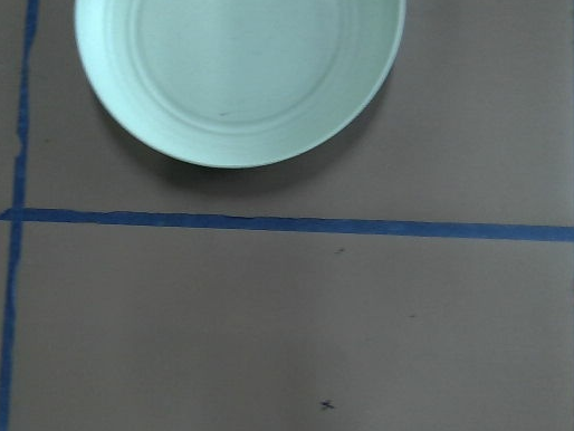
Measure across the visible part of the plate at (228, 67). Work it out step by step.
Real size: about 21.2 cm
Edges: (84, 67), (390, 67)
Apparent size = 390 - 84 = 306 px
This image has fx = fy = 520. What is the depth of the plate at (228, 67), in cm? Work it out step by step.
Depth = focal length * real size / apparent size = 520 * 21.2 / 306 = 36.0 cm
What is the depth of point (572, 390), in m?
0.341
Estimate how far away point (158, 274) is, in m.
0.382
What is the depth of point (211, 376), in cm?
37.2
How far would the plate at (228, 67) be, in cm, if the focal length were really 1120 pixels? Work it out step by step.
Depth = focal length * real size / apparent size = 1120 * 21.2 / 306 = 77.6 cm
